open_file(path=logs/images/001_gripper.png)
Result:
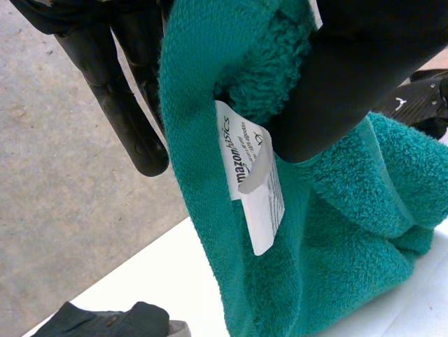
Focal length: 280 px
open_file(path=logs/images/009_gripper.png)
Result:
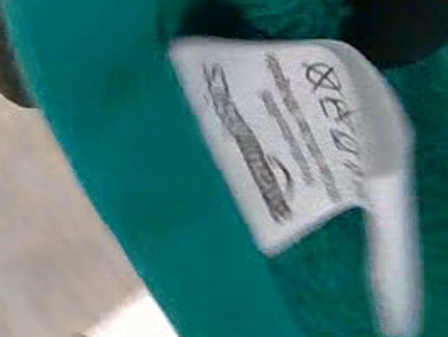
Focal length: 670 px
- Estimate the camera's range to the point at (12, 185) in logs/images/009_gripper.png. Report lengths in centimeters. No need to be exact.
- 60 cm
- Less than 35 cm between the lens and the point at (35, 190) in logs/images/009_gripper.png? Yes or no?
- no
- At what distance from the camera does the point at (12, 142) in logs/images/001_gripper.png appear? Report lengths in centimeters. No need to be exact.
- 56 cm
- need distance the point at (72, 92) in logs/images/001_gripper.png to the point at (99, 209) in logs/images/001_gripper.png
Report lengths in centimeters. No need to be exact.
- 27 cm
